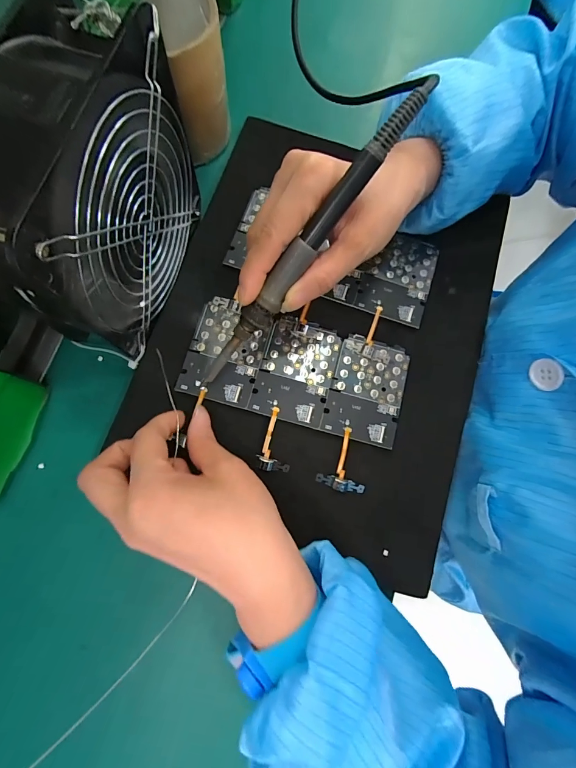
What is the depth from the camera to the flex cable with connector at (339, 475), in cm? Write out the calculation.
Edge pixels: (346, 427), (346, 493)
True span across the view ≈ 4.9 cm
Span in pixels = 493 - 427 = 66 px
Focal length ≈ 350 px
Distance from the camera = focal length · true span / span in pixels = 350 · 4.9 / 66 = 26.0 cm
